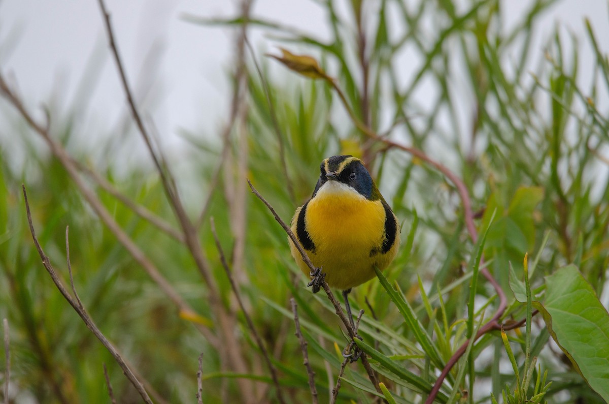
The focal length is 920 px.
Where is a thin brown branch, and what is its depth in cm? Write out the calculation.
Position in the image: (322, 285)
Endpoints: (249, 181), (380, 392)
Size in pixels = √((380 - 249)² + (392 - 181)²) = 248 px
True size ≈ 9.8 cm
Distance from the camera = focal length · true size / size in pixels = 920 · 9.8 / 248 = 36.4 cm
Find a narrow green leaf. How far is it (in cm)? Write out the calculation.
Position in the image: (411, 320)
Endpoints: (375, 268), (442, 367)
Size in pixels = √((442 - 375)² + (367 - 268)²) = 120 px
True size ≈ 4.9 cm
Distance from the camera = focal length · true size / size in pixels = 920 · 4.9 / 120 = 37.6 cm
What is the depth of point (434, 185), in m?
0.54
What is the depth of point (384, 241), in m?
0.44
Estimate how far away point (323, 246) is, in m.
0.44
